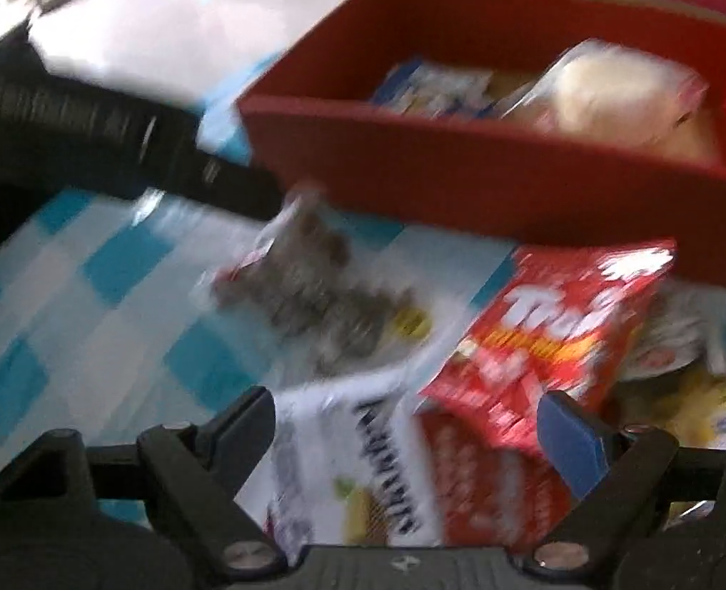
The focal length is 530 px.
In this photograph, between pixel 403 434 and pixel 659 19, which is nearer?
pixel 403 434

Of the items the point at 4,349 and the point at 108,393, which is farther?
the point at 4,349

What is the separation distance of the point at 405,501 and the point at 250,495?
7.4cm

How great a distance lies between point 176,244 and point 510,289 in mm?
197

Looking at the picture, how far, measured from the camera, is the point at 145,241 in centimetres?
31.4

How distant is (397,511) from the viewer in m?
0.168

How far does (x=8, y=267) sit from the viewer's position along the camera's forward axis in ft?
1.118

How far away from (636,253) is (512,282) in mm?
56

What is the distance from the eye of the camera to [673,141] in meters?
0.235

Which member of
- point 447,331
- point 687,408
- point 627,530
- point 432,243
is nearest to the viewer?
point 627,530

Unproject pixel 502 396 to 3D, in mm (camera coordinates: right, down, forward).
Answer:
(49, 36, 184)

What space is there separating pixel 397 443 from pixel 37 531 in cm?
13.8

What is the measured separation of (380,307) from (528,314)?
0.070 metres

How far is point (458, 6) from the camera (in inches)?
13.32

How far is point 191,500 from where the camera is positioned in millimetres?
70

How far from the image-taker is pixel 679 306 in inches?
7.27

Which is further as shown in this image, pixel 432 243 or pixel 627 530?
pixel 432 243

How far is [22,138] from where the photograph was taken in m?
0.086

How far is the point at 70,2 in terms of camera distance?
2.085 metres

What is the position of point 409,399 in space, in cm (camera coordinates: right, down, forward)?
(1.6, 3.7, 18.7)

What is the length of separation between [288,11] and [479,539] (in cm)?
134.8

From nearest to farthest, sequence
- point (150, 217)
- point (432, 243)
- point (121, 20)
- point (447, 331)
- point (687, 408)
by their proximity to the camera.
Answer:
point (687, 408) < point (447, 331) < point (432, 243) < point (150, 217) < point (121, 20)

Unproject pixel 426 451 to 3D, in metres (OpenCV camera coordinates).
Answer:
(0.022, 0.055, 0.180)
